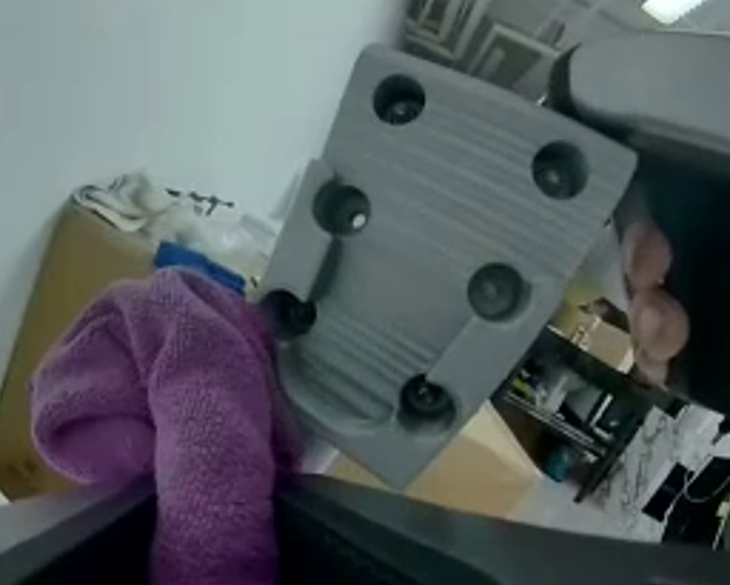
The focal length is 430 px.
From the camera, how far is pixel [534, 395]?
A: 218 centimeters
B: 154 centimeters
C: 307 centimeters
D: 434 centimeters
C
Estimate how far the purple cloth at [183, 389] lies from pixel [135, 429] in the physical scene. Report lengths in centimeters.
2 centimeters
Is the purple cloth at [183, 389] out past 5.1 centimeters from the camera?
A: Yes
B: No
A
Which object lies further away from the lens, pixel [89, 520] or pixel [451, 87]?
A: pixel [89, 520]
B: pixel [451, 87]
B
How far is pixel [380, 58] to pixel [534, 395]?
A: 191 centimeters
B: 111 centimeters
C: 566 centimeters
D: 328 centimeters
D
